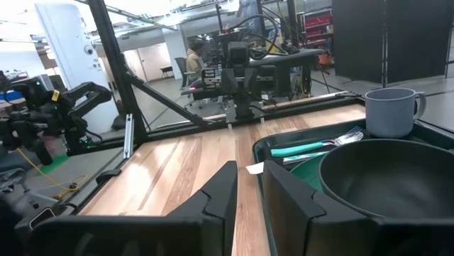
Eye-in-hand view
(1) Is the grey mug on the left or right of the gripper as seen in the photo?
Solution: right
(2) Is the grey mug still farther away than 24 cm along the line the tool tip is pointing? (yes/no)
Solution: yes
